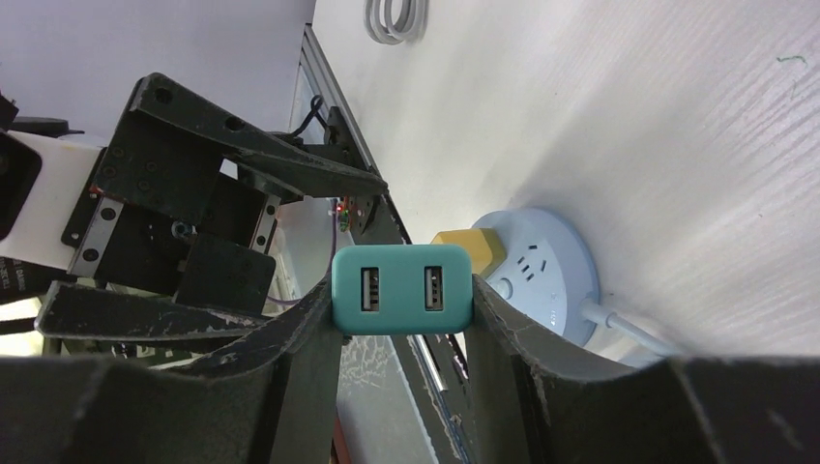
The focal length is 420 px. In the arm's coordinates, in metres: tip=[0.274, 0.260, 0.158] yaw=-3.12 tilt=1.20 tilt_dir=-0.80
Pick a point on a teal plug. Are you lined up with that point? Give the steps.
Teal plug: pixel (402, 284)
Where the gripper would land, going straight down: (648, 245)
Error right in the image ≈ 0.027 m (measured in the arm's xy plane; from this camera angle, the point appears left of the landing spot)
Error up in the image ≈ 0.006 m (measured in the arm's xy plane; from this camera angle, the point appears below the landing spot)
Image right, in the arm's axes = (cos(yaw), sin(yaw)) = (cos(-3.12), sin(-3.12)) = (-1.000, -0.022)
Image up, in the arm's axes = (-sin(yaw), cos(yaw)) = (0.022, -1.000)
Move = error right * image right + error up * image up = 0.027 * (-1.000, -0.022) + 0.006 * (0.022, -1.000) = (-0.027, -0.007) m
Target = tip + move = (0.274, 0.260) + (-0.027, -0.007) = (0.247, 0.253) m
Distance to move = sqrt((-0.027)^2 + (-0.007)^2) = 0.028 m
Lined up (within 0.02 m)? 0.028 >= 0.02, so no
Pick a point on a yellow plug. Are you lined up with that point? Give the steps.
Yellow plug: pixel (480, 241)
Where the gripper would land, going straight down: (648, 245)
Error right in the image ≈ -0.085 m
Error up in the image ≈ -0.005 m
Image right, in the arm's axes = (cos(yaw), sin(yaw)) = (cos(-3.12), sin(-3.12)) = (-1.000, -0.022)
Image up, in the arm's axes = (-sin(yaw), cos(yaw)) = (0.022, -1.000)
Move = error right * image right + error up * image up = -0.085 * (-1.000, -0.022) + (-0.005) * (0.022, -1.000) = (0.085, 0.007) m
Target = tip + move = (0.274, 0.260) + (0.085, 0.007) = (0.359, 0.267) m
Distance to move = sqrt(0.085^2 + 0.007^2) = 0.085 m
Lined up (within 0.02 m)? 0.085 >= 0.02, so no
